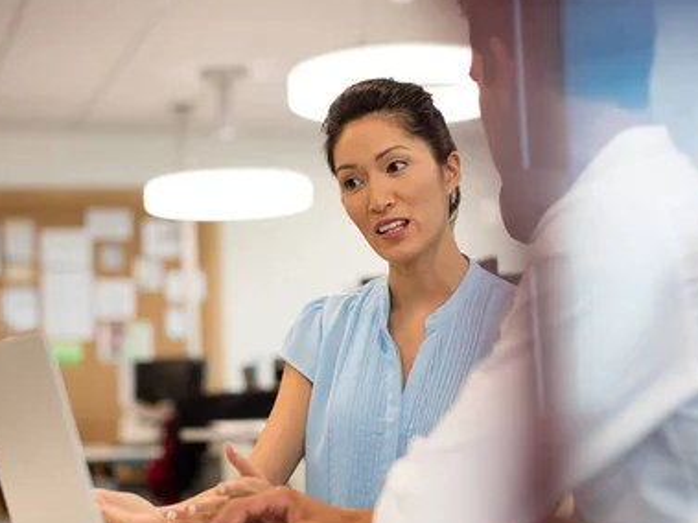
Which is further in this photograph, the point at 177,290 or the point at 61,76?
the point at 177,290

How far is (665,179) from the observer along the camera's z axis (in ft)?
3.44

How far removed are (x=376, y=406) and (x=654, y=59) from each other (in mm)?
857

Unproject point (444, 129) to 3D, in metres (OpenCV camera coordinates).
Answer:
(0.13, -0.18, 1.90)

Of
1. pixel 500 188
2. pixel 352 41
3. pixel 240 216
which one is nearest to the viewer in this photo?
pixel 500 188

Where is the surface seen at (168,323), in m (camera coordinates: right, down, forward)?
(-1.08, 0.37, 8.43)

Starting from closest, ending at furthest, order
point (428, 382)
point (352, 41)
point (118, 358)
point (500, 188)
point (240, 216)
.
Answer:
point (500, 188), point (428, 382), point (240, 216), point (352, 41), point (118, 358)

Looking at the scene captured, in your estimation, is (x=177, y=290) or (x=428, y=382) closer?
(x=428, y=382)

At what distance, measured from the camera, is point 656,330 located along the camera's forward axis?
1092mm

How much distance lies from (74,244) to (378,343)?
670 cm

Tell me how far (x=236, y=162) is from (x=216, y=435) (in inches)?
159

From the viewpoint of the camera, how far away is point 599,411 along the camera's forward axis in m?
1.10

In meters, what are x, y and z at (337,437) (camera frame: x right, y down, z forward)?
(-0.01, 0.23, 1.81)

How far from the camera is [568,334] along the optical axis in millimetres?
1084

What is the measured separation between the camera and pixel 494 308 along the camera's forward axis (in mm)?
1742

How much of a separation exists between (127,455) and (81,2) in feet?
6.19

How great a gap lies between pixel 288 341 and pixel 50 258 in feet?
21.6

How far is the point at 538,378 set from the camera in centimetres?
112

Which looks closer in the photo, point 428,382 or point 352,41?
point 428,382

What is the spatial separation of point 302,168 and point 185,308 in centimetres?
112

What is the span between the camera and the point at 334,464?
181cm

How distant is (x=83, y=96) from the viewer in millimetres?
7277

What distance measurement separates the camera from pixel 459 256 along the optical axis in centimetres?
187
